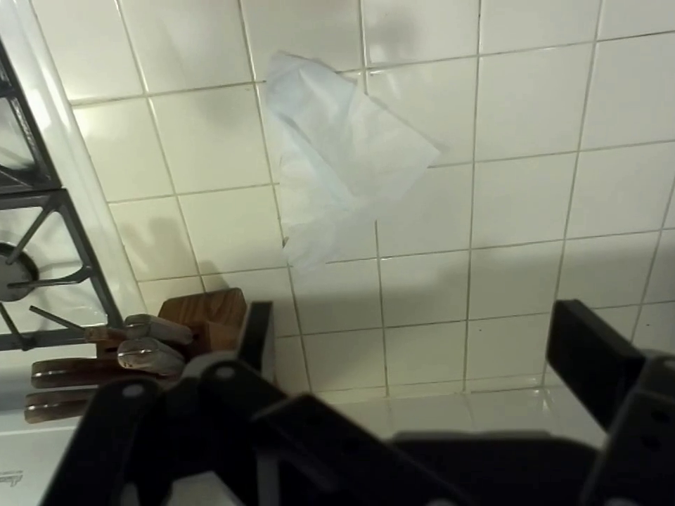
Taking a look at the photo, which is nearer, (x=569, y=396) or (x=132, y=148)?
(x=132, y=148)

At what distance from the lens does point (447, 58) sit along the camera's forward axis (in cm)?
51.7

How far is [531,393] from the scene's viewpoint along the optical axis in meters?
0.765

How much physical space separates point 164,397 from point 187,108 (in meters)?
0.477

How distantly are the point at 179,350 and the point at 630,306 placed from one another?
57.2 centimetres

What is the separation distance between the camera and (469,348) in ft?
2.373

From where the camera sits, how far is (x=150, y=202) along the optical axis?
59.1cm

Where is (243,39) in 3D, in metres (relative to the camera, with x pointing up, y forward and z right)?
(0.209, 0.501, -0.092)

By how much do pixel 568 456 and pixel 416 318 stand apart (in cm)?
60.5

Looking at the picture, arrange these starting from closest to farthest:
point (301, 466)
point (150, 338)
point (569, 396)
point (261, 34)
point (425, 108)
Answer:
point (301, 466) < point (150, 338) < point (261, 34) < point (425, 108) < point (569, 396)

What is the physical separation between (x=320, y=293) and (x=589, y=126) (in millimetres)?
359

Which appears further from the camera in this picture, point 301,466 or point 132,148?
point 132,148

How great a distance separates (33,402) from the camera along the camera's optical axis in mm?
358

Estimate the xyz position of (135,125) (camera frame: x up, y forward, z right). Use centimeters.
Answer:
(13.6, 54.3, -21.6)

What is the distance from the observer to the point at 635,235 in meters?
0.632

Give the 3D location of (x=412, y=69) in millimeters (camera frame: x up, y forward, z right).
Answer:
(184, 521, 75)

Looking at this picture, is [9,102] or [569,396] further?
[569,396]

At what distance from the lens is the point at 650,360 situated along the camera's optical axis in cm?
12.4

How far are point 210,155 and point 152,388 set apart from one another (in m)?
0.485

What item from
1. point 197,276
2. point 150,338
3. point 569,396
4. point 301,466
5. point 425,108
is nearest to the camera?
point 301,466

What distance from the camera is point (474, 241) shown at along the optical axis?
2.068 feet

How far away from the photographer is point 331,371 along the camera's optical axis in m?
0.741

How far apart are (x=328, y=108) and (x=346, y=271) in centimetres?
20.8
